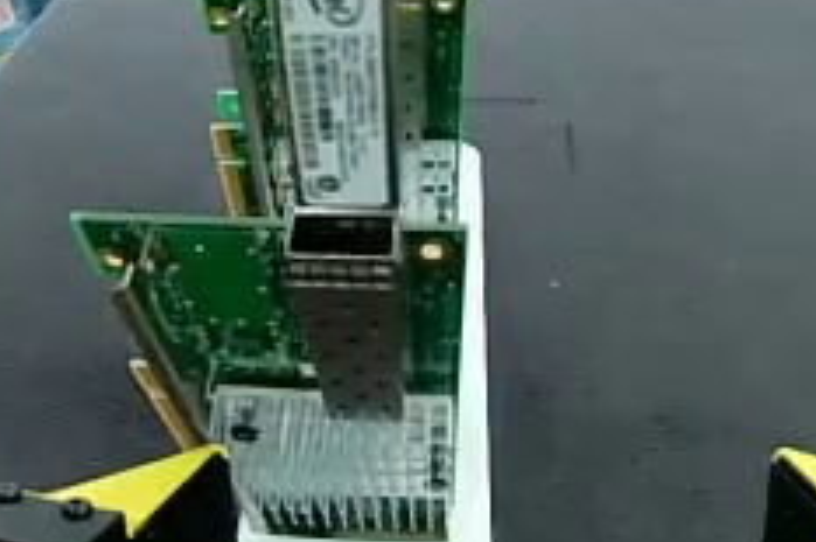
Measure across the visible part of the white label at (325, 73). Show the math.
True size: about 1.3 cm
Edge pixels: (287, 75), (385, 71)
Apparent size = sqrt((385 - 287)^2 + (75 - 71)^2) = 98 px
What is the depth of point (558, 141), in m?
0.359
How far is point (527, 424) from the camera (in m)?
0.248
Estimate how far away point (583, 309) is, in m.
0.287
